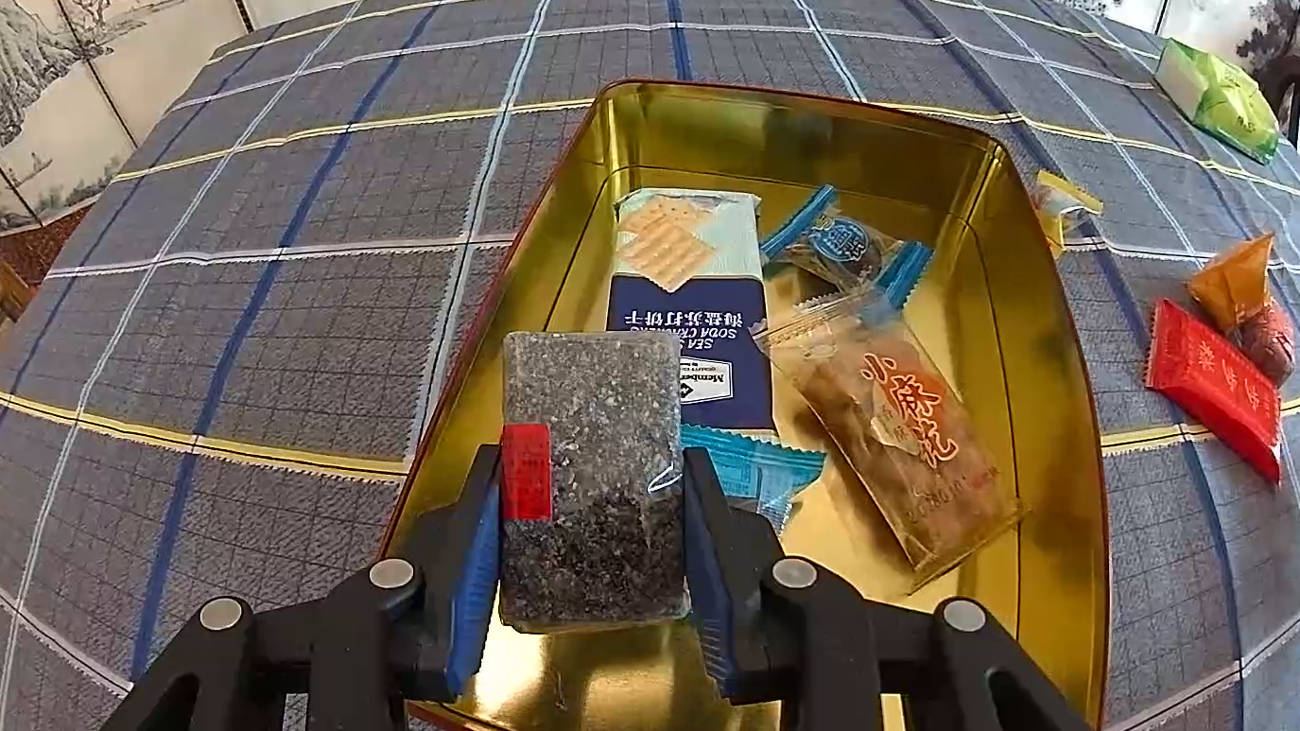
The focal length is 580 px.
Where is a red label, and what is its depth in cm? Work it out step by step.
Position in the image: (528, 442)
Opposite edges: (525, 423), (527, 519)
Size in the image = sqrt((527 - 525)^2 + (519 - 423)^2) = 96 px
Actual size ≈ 1.9 cm
Depth = focal length * actual size / size in the image = 580 * 1.9 / 96 = 11.5 cm
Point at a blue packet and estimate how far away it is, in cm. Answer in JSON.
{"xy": [758, 472], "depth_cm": 14.9}
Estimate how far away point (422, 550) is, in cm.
8.4
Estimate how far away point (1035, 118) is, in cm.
28.7
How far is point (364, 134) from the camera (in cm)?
32.6
